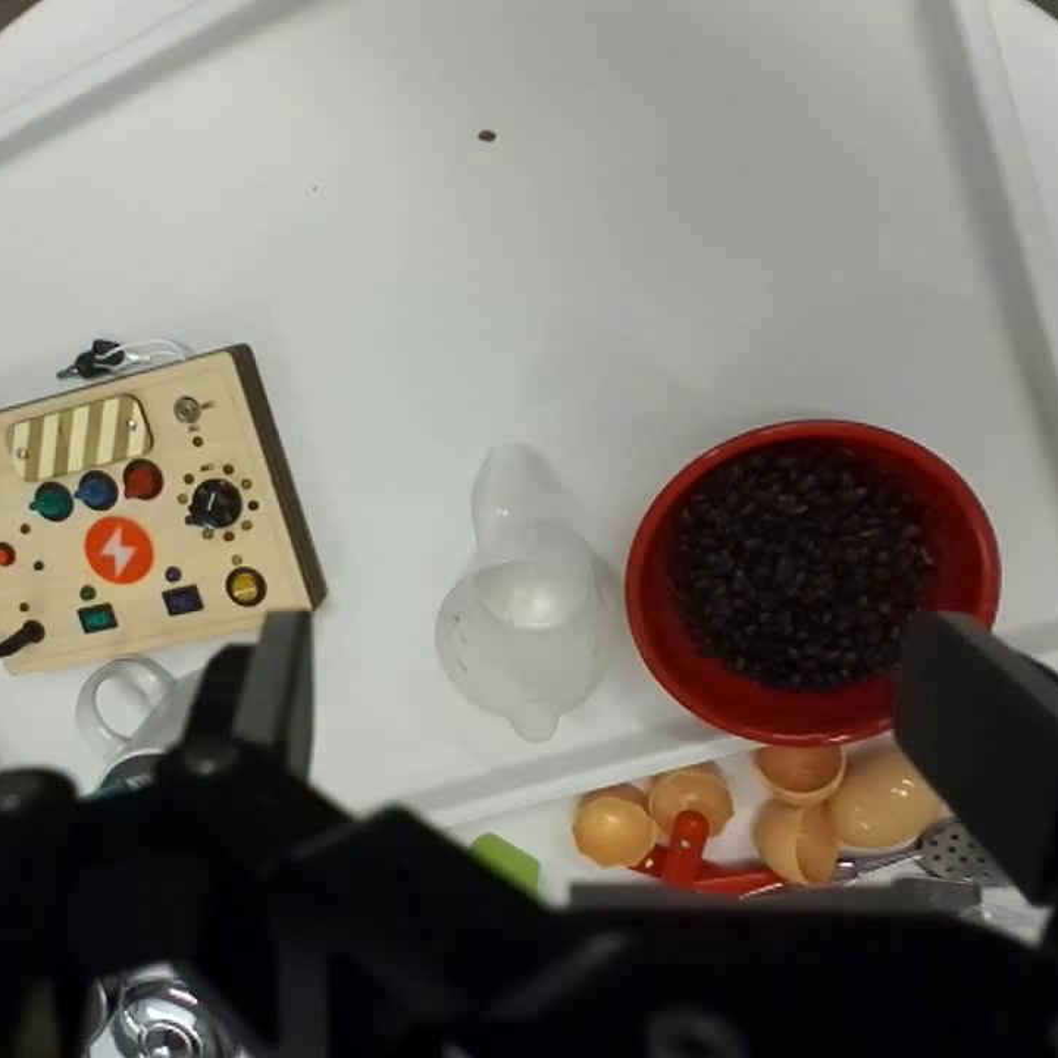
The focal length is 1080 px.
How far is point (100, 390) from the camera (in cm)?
56.5
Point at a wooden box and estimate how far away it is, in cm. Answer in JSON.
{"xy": [177, 541], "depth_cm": 58.4}
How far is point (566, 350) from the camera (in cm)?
53.5
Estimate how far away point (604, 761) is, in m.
0.588
